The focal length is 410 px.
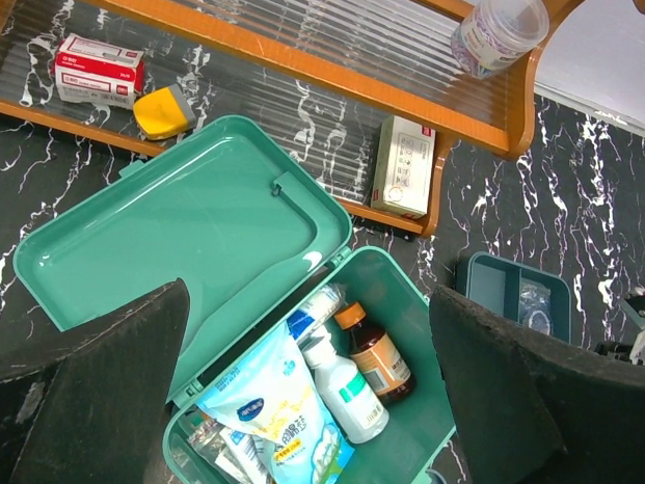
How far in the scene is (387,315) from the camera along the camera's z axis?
0.390 metres

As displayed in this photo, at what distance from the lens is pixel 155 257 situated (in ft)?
1.017

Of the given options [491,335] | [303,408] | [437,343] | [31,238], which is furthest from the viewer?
[303,408]

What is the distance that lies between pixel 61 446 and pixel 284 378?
10.37 inches

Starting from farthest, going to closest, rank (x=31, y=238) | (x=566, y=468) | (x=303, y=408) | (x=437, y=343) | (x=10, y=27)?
1. (x=10, y=27)
2. (x=303, y=408)
3. (x=31, y=238)
4. (x=437, y=343)
5. (x=566, y=468)

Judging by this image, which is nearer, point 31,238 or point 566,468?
point 566,468

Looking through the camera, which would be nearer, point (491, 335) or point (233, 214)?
point (491, 335)

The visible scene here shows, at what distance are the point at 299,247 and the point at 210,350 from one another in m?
0.109

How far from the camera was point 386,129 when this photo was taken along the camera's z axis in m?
0.480

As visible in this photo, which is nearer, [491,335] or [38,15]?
[491,335]

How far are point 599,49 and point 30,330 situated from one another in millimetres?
766

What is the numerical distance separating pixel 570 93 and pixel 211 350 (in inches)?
26.91

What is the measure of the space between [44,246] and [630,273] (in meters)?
0.732

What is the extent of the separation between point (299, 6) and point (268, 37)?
0.160 feet

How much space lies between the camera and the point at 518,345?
0.291ft

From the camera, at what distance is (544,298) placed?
0.517m

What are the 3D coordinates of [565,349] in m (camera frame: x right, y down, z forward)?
(0.053, 0.024, 0.090)

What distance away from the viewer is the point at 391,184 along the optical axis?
0.450 m

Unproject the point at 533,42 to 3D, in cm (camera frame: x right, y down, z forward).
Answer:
(17.0, -16.2, 33.0)

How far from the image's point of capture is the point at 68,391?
0.076 meters

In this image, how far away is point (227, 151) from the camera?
362 mm

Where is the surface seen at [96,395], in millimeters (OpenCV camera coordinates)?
(-49, 33, 86)

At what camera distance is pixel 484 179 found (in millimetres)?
553
